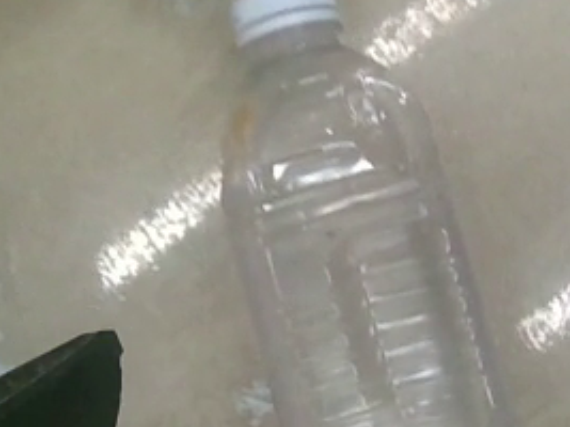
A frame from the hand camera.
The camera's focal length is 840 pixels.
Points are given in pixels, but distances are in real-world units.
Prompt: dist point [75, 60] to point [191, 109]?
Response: 0.053 meters

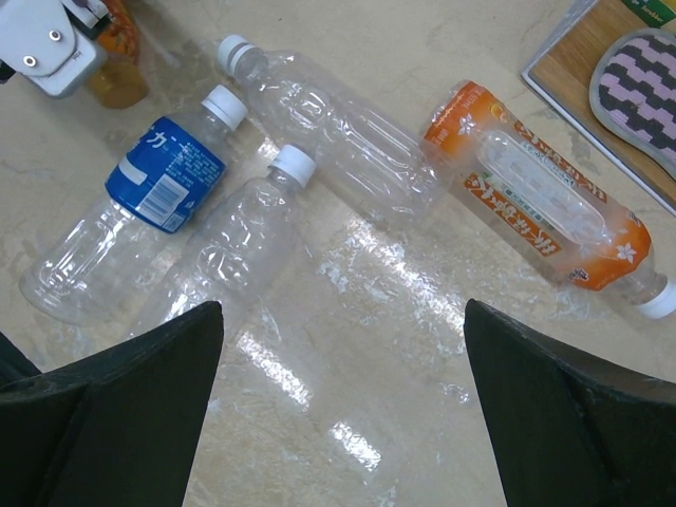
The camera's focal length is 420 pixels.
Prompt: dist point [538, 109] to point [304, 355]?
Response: 0.286 meters

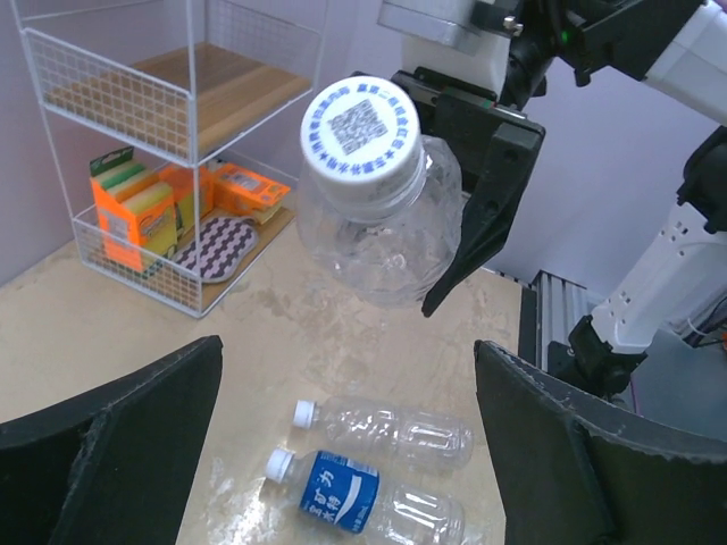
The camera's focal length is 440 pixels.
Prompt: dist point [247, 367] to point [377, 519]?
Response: 0.248 meters

